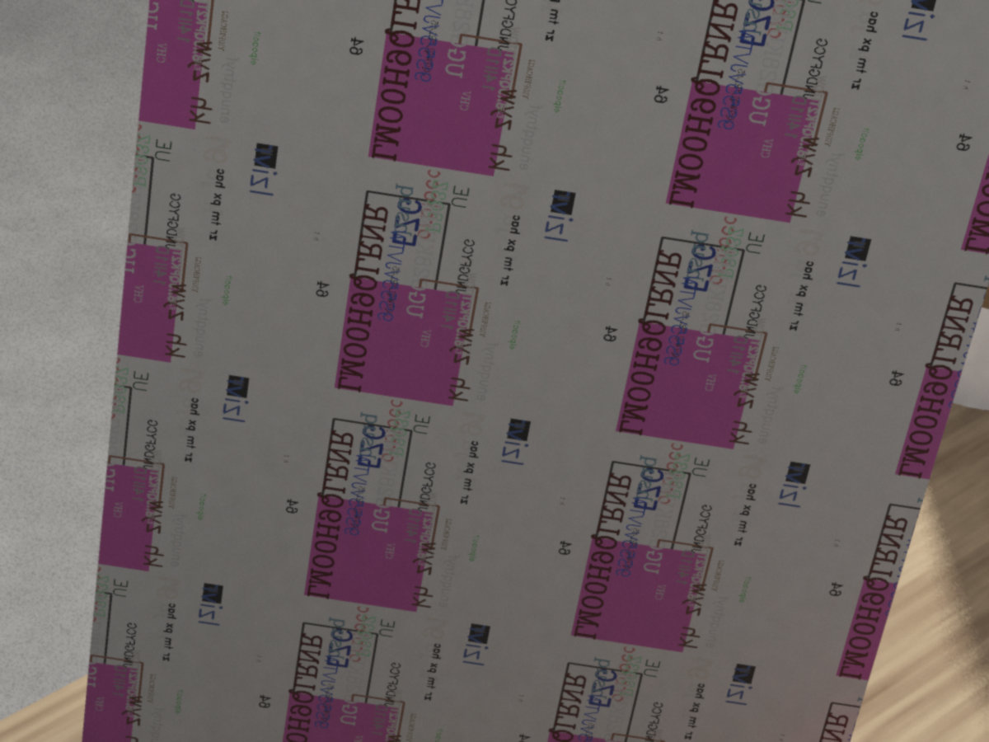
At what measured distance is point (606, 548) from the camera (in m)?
0.773

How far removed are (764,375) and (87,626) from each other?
4.297 feet

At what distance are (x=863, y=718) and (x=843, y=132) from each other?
0.958 ft

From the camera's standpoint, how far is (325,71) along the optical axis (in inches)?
27.31

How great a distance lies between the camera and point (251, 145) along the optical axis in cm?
70.7

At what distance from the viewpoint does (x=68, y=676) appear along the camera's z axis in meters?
1.964

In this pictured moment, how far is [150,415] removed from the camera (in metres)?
0.756

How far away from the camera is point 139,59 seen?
2.482 metres

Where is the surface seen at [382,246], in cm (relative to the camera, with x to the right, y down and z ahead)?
(-2.5, -2.8, 72.1)

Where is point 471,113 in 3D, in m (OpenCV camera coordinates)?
(-0.005, -0.055, 0.698)

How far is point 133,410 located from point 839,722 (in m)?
0.192

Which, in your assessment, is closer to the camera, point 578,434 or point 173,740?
point 578,434

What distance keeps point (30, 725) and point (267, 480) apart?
0.533ft

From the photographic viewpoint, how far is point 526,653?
0.796 meters

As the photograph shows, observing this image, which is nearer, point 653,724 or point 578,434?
point 578,434

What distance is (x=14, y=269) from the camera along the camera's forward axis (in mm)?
2262

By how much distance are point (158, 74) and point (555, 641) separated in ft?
0.600

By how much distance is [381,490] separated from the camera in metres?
0.766

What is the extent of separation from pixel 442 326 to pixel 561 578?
0.080 metres

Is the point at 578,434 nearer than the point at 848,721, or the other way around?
the point at 578,434

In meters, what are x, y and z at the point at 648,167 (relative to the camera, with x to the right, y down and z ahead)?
(0.033, -0.044, 0.704)
